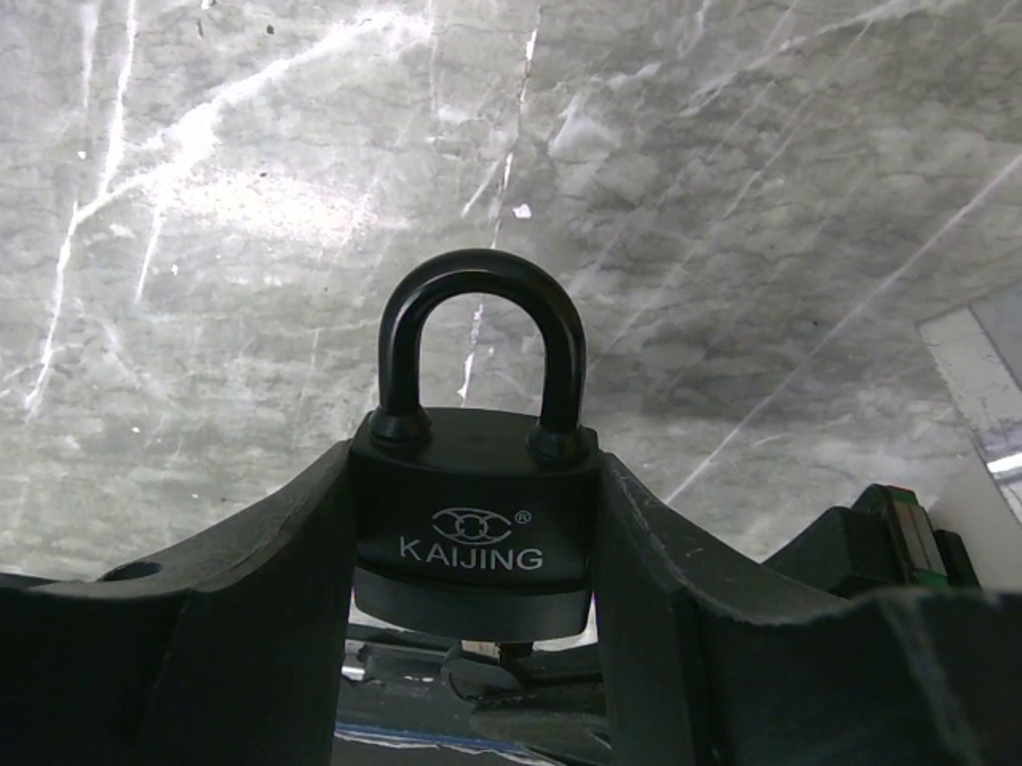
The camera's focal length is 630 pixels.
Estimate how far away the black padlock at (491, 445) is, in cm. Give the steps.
Real size ~ 5.2 cm
Edges: (352, 445), (596, 445)
Size in the image = 596 - 352 = 244 px
Depth = focal length * real size / size in the image = 630 * 5.2 / 244 = 13.4 cm
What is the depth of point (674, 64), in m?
0.213
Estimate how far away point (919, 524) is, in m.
0.142
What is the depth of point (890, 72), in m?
0.214
